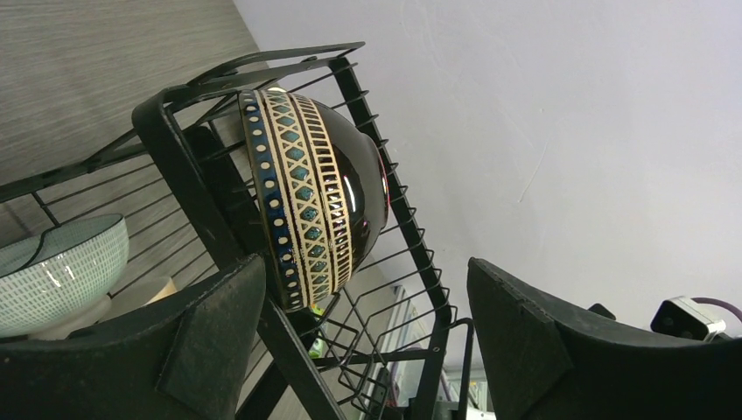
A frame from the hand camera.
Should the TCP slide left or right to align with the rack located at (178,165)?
Left.
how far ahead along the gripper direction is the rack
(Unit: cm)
Around 3.2 centimeters.
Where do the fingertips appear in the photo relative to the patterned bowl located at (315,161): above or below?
Below.
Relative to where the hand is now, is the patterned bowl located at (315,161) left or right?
Left.
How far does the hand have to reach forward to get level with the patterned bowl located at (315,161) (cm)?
Around 3.4 centimeters.
